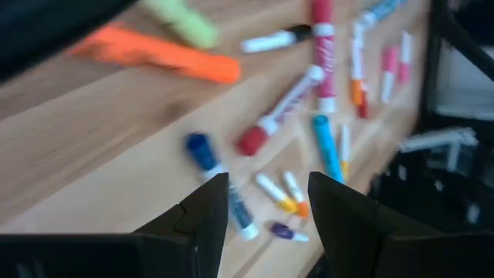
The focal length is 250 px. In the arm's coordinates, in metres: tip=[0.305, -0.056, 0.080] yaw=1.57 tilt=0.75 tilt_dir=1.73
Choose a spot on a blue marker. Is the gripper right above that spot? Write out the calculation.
Blue marker: pixel (199, 149)
Going straight down, the gripper lands at: (174, 145)
Error right in the image ~ 0.012 m
Error up in the image ~ -0.002 m
Image right, in the arm's axes = (cos(yaw), sin(yaw)) = (cos(1.57), sin(1.57)) = (0.001, 1.000)
Image up, in the arm's axes = (-sin(yaw), cos(yaw)) = (-1.000, 0.001)
Move = error right * image right + error up * image up = 0.012 * (0.001, 1.000) + (-0.002) * (-1.000, 0.001) = (0.002, 0.012) m
Goal = tip + move = (0.305, -0.056) + (0.002, 0.012) = (0.307, -0.044) m
Distance to move = sqrt(0.002**2 + 0.012**2) = 0.012 m
Lined up (within 0.02 m)? 0.012 < 0.02, so yes
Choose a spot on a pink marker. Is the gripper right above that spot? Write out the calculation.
Pink marker: pixel (391, 49)
Going straight down, the gripper lands at: (174, 145)
Error right in the image ~ 0.360 m
Error up in the image ~ 0.089 m
Image right, in the arm's axes = (cos(yaw), sin(yaw)) = (cos(1.57), sin(1.57)) = (0.001, 1.000)
Image up, in the arm's axes = (-sin(yaw), cos(yaw)) = (-1.000, 0.001)
Move = error right * image right + error up * image up = 0.360 * (0.001, 1.000) + 0.089 * (-1.000, 0.001) = (-0.089, 0.360) m
Goal = tip + move = (0.305, -0.056) + (-0.089, 0.360) = (0.216, 0.304) m
Distance to move = sqrt((-0.089)**2 + 0.360**2) = 0.371 m
Lined up (within 0.02 m)? 0.371 >= 0.02, so no
